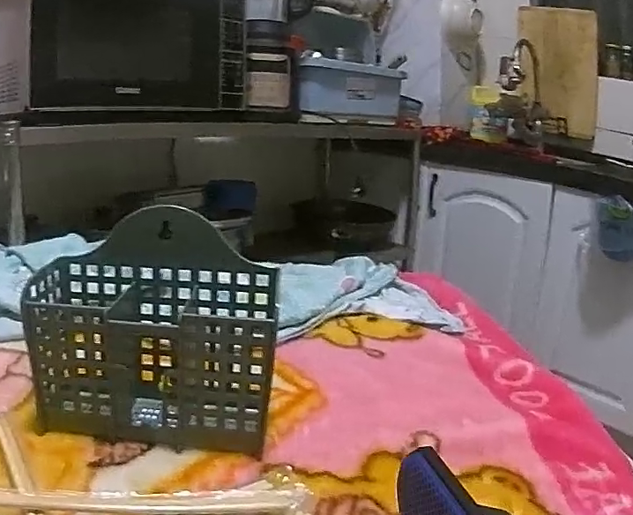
How far into the scene is point [461, 274], counting from the camera? Answer in m.
1.59 metres.

How far is point [395, 158] from me, looking through this camera? Answer in m.
1.66 metres.

From where the camera sits, does point [43, 200] lie nearer than point [353, 417]? Answer yes or no.
No.

i need the depth for point [619, 264]
Answer in m.
1.25 metres.

which of point [457, 296] and point [199, 145] does the camera see from farther away
Point [199, 145].

